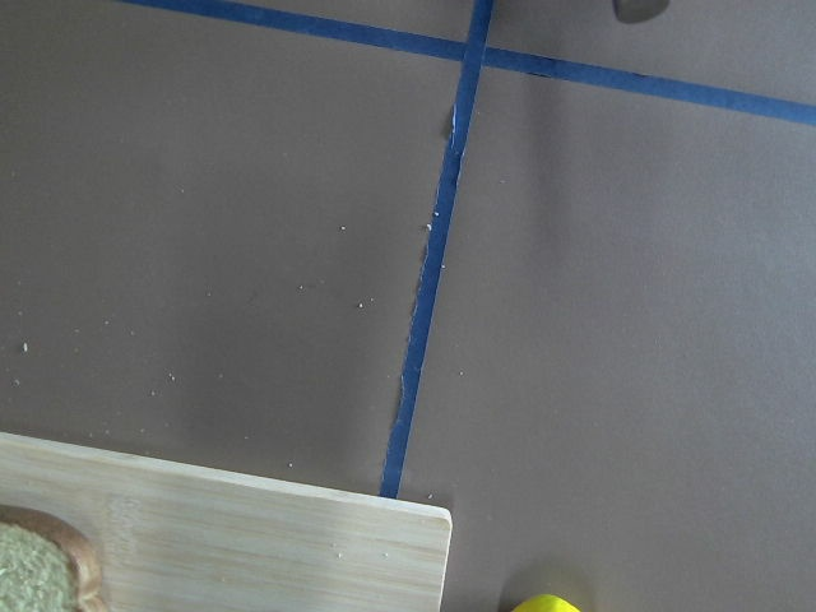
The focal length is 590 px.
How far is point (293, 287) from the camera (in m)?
0.326
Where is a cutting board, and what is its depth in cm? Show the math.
Pixel: (188, 538)
Edge pixels: (73, 524), (441, 586)
Apparent span = √((441 − 73)² + (586 − 524)²) = 373 px
Physical span ≈ 20.1 cm
Depth = focal length × physical span / apparent span = 590 × 20.1 / 373 = 31.8 cm
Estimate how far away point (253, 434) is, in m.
0.327
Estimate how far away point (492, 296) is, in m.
0.323
